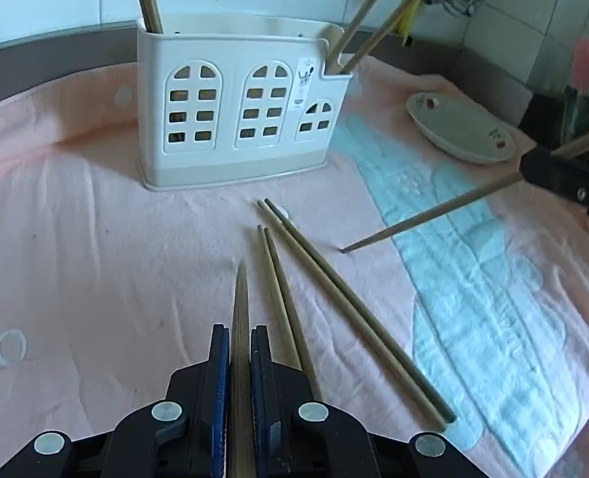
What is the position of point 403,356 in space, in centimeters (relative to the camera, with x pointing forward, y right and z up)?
(25.1, 7.8, -8.1)

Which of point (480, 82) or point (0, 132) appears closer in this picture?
point (0, 132)

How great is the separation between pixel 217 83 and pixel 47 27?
0.21 metres

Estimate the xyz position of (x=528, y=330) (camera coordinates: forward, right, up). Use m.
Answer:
(0.303, 0.224, -0.084)

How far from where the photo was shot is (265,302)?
0.857 feet

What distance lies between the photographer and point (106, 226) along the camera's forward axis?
274 mm

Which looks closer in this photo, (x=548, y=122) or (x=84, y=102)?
(x=84, y=102)

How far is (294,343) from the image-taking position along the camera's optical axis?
24.1 cm

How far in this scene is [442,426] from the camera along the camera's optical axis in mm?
219

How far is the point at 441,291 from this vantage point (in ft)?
1.02

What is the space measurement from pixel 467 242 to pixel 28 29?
1.656 feet

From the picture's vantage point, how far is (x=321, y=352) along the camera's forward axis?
24.4cm

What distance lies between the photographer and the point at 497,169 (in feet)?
1.64

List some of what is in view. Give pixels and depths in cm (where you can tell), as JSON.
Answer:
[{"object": "white slotted utensil holder", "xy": [237, 115], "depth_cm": 29.8}, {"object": "pink towel", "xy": [21, 226], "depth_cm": 24.9}, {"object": "small white plate", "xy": [459, 127], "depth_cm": 55.7}, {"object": "brown chopstick", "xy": [241, 398]}]

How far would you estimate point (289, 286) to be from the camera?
277mm

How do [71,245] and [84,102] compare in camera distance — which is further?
[84,102]

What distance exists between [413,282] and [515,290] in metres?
0.13

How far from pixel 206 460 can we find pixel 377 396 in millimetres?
193
